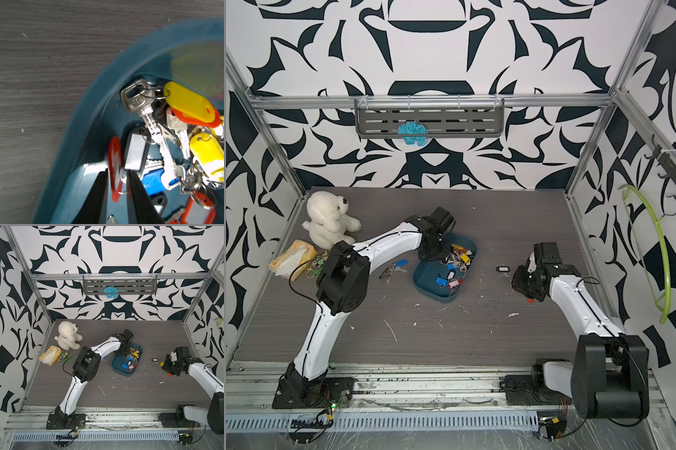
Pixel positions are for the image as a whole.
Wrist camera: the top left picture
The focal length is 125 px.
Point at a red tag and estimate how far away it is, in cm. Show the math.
Pixel: (115, 155)
Edge pixels: (113, 137), (117, 202)
Size in the image = sqrt((117 - 113)**2 + (202 - 137)**2) = 65 px
Physical size ~ 5.2 cm
Distance from the camera = focal length * physical size / size in the image = 125 * 5.2 / 65 = 10.0 cm
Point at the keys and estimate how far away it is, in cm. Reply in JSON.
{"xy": [165, 135], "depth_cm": 10.8}
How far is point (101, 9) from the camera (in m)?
0.087
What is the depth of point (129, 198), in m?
0.080
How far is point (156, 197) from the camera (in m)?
0.121
